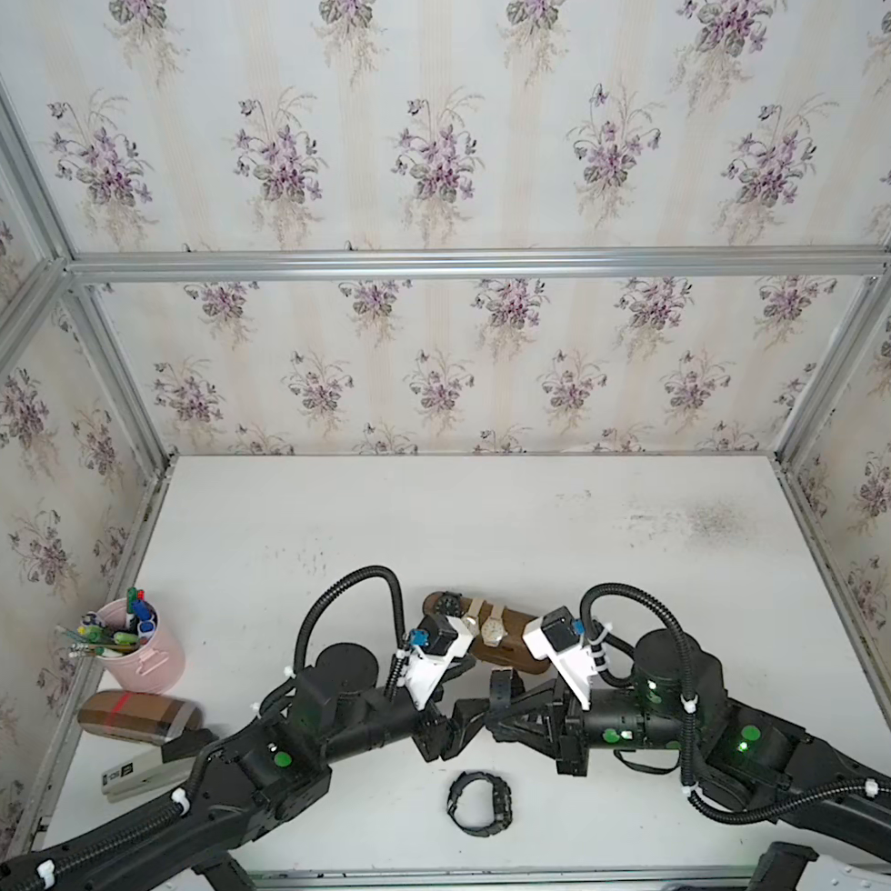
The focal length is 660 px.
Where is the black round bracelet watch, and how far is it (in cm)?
(502, 815), 78.3 cm
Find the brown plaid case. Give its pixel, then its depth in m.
(135, 715), 0.866 m
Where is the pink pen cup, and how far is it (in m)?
(127, 635), 0.841 m
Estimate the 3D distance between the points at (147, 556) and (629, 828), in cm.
82.7
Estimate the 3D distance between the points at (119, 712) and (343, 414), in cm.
59.3
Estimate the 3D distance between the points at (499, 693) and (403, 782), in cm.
26.7
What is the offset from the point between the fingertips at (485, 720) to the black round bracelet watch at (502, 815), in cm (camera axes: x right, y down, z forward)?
2.4, 14.6, 11.0
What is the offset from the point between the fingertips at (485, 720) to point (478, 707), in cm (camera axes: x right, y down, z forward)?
-0.7, -1.3, -0.1
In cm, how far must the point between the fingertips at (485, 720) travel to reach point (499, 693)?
3.2
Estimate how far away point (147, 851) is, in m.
0.48
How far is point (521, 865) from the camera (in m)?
0.79
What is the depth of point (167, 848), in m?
0.49
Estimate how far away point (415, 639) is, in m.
0.62
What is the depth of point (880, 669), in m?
1.00
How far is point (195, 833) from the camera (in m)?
0.51
